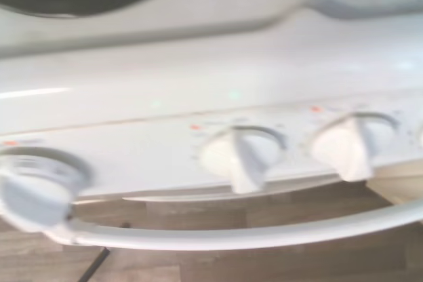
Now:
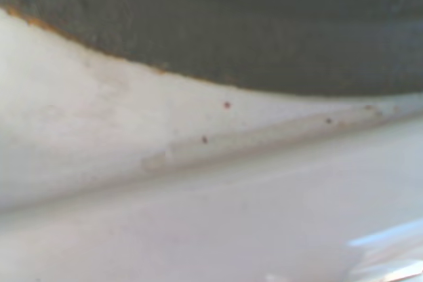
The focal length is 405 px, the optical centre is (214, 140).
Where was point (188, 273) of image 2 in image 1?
[402, 40]
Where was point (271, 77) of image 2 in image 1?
out of view
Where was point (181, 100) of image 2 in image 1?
out of view
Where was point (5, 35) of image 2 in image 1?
out of view
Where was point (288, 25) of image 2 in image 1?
out of view
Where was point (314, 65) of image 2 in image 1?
out of view
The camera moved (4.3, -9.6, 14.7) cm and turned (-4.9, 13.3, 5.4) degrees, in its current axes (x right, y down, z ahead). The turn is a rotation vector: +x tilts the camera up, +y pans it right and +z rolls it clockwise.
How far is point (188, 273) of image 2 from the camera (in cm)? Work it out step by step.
In image 1: (402, 40)
Lens distortion: small
With the camera's turn undone = (402, 40) rotated by (4.9, -13.3, -5.4) degrees = (289, -1)
Shift in y = -1 - 273 = -274 px
Pixels from centre = -1 - 140 = -141 px
Depth = (focal length × move down - pixels from centre × move ahead) / shift = (405 × (-9.6) - (-141) × 14.7) / (-274) = (-3888 - (-2072.7)) / (-274) = -1815.3 / (-274) = 6.6 cm
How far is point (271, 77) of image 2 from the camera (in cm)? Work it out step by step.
In image 1: out of view, so can't triangulate
Estimated depth ≈ 7.9 cm
